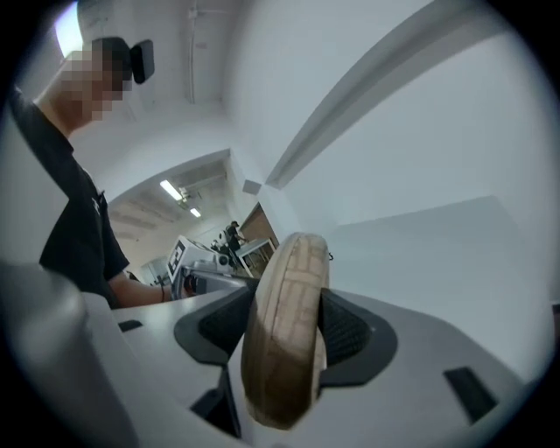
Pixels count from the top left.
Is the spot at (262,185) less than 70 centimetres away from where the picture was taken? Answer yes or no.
No
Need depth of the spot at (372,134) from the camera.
59 centimetres
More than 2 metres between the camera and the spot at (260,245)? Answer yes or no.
Yes
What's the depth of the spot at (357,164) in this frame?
76 centimetres
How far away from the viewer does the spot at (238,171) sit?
179 centimetres
